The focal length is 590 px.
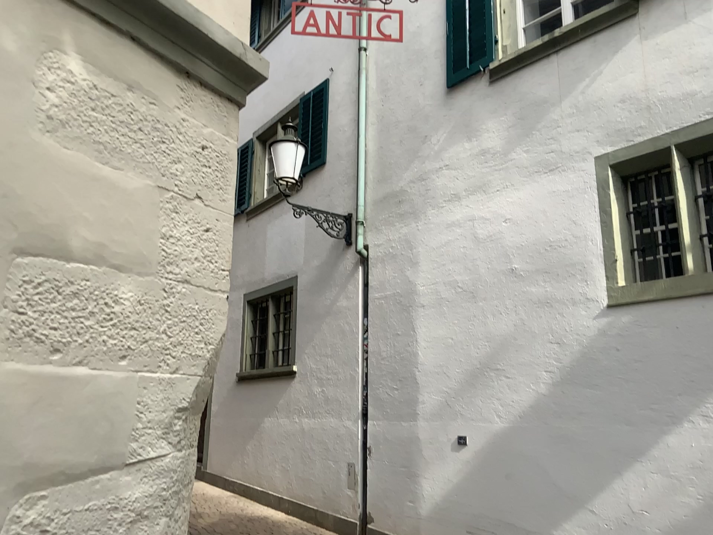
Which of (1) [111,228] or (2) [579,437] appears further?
(2) [579,437]

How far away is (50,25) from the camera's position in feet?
5.37

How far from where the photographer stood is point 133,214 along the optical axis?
1792 millimetres

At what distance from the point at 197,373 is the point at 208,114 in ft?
2.99

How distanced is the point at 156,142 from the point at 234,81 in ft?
1.56

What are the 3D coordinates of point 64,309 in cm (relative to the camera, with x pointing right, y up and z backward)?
(-76, -11, -158)

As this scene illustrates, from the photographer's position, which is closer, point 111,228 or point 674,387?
point 111,228

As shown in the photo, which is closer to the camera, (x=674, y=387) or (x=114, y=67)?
(x=114, y=67)

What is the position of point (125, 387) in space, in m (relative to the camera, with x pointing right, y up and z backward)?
(-0.65, -0.34, -1.70)

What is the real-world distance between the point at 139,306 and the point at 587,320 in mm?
3980

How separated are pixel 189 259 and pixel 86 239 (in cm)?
37

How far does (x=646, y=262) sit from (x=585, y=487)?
5.99 feet

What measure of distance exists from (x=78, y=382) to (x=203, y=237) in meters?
0.65

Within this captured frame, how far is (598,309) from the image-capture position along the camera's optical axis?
15.6 feet

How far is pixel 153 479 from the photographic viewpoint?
5.75 feet

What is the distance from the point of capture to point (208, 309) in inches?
78.9

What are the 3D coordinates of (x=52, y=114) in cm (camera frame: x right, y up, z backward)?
(-81, 42, -161)

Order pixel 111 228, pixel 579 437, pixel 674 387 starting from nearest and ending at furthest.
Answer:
pixel 111 228, pixel 674 387, pixel 579 437

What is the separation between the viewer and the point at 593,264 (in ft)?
15.8

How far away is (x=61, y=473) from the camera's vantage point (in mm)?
1529

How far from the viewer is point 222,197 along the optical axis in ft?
6.98

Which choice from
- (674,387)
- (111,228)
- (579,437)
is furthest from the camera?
(579,437)

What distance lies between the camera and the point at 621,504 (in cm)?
441
